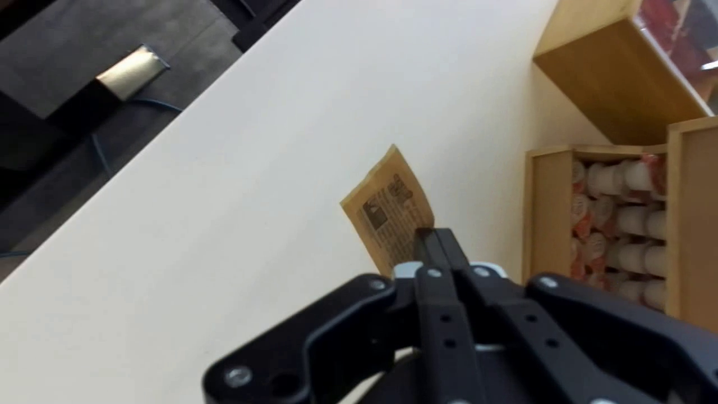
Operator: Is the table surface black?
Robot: No, the table surface is white.
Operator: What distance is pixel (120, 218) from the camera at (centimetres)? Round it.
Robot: 27
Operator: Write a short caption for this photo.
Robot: Gripper over a brown packet
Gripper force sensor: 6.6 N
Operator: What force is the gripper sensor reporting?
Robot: 6.6 N
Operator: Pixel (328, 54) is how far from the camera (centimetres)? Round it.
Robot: 33
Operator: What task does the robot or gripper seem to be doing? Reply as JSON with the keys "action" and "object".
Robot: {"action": "pick up or put down", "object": "brown paper packet"}
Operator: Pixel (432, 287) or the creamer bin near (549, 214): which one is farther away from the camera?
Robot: creamer bin near (549, 214)
